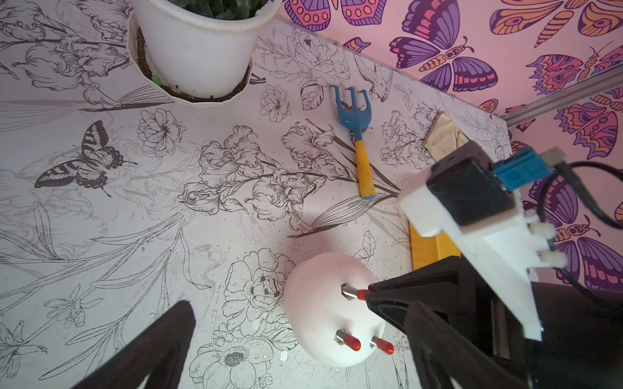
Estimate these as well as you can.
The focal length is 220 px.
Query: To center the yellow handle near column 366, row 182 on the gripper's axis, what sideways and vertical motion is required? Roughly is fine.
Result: 5 inches right, then 3 inches down
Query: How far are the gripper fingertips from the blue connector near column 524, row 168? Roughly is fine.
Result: around 5 inches
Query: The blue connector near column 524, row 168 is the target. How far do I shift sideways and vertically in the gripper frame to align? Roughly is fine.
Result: 4 inches right, then 2 inches up
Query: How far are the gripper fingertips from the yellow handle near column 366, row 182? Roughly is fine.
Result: around 13 inches
